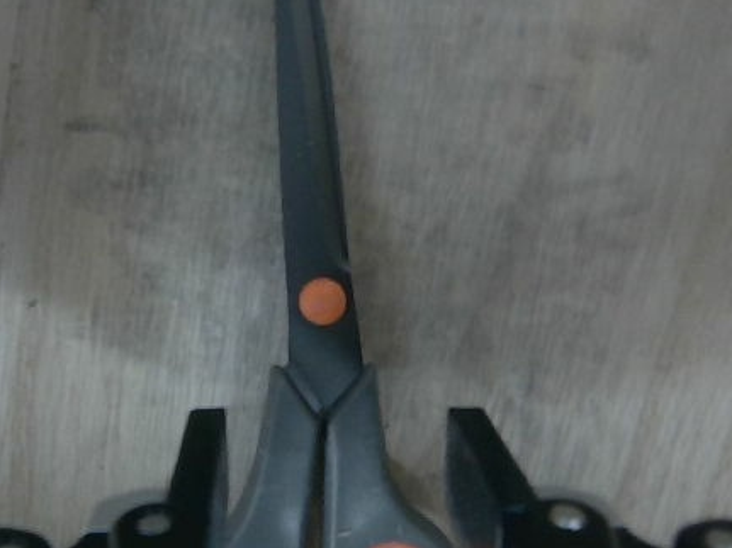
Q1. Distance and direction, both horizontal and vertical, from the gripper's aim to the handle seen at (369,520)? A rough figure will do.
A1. It needs 6 millimeters to the right and 15 millimeters down.

